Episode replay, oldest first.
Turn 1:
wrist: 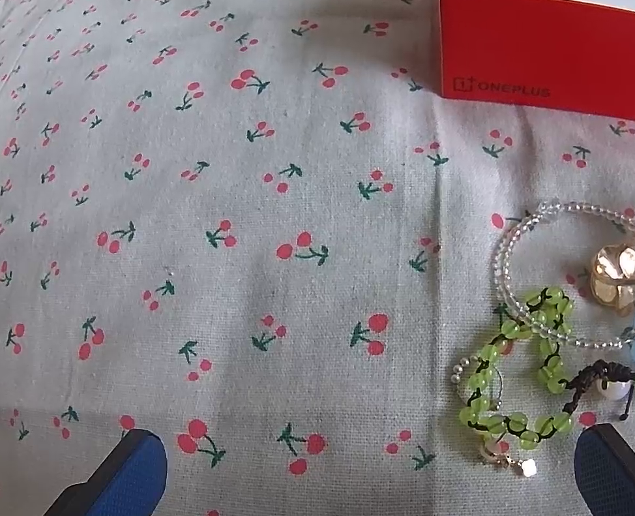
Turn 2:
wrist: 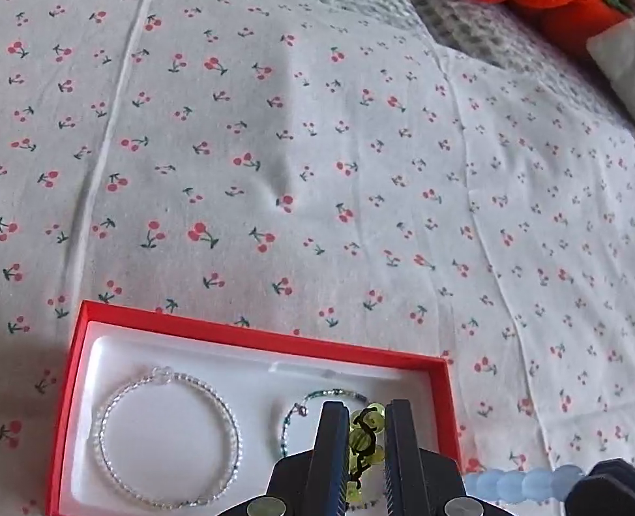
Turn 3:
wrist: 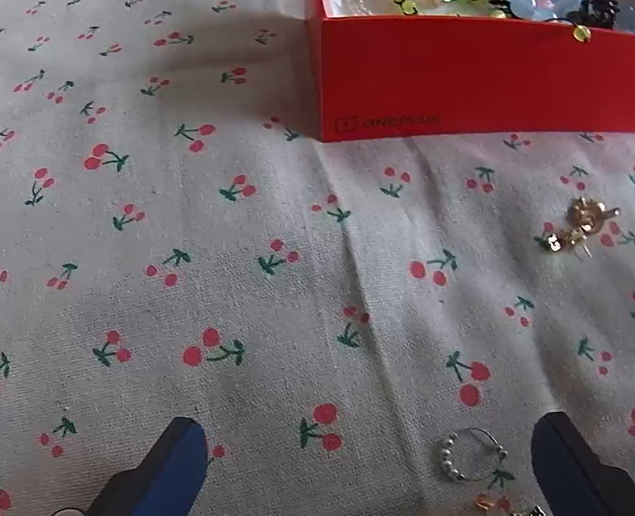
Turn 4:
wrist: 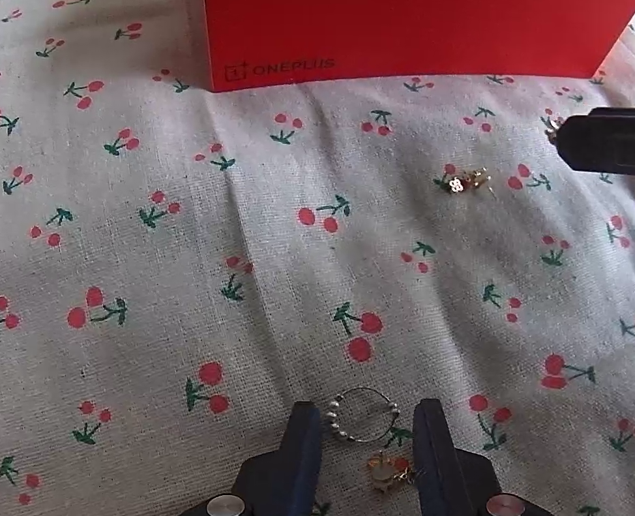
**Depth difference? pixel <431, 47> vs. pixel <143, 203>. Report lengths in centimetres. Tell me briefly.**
About 3.0 centimeters.

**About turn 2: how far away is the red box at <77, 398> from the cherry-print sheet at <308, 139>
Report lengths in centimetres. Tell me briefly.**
Somewhere around 24.4 centimeters.

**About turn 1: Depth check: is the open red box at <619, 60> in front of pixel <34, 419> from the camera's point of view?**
yes

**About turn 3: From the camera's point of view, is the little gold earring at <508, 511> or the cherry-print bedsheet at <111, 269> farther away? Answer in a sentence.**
The cherry-print bedsheet is the farther one.

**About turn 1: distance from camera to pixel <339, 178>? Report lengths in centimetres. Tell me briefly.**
Looks like 18.0 centimeters.

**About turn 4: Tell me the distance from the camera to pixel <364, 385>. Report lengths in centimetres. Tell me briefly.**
Close to 12.7 centimeters.

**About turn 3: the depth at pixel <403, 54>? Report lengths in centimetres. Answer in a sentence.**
The camera is 15.2 centimeters from pixel <403, 54>.

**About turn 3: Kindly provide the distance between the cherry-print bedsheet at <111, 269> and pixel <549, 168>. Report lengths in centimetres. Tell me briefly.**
Somewhere around 17.0 centimeters.

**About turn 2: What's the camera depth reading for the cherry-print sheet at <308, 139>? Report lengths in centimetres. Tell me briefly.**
35.1 centimeters or so.

